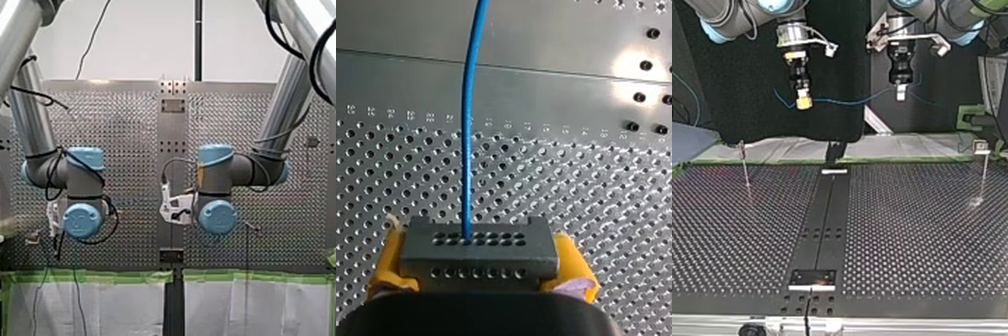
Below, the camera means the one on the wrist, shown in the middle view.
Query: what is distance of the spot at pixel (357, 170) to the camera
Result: Roughly 45.3 cm.
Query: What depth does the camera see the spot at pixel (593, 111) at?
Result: Roughly 45.5 cm.
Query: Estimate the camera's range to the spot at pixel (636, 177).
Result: Roughly 48.1 cm.
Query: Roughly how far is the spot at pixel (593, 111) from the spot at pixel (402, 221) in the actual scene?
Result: Roughly 23.3 cm.
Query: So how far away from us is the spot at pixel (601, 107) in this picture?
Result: Roughly 45.4 cm.
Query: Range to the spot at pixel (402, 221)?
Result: Roughly 47.4 cm.
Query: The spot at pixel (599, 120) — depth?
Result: Roughly 45.8 cm.
